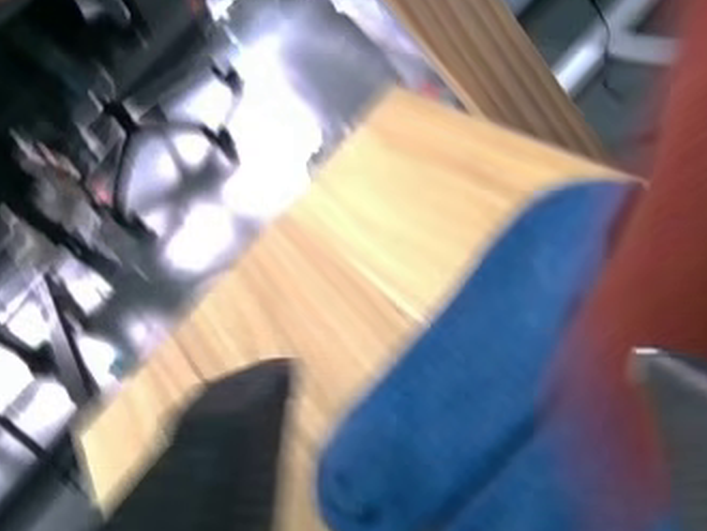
How far is the spot at <228, 401> from me, looking through this camera? -> 3.5 in or so.
Tell me the distance from the viewpoint to the spot at <510, 69>. -> It's 18.1 in away.
Which object lies further away from the lens, the spot at <363, 491> or the spot at <322, 176>? -> The spot at <322, 176> sits farther back.
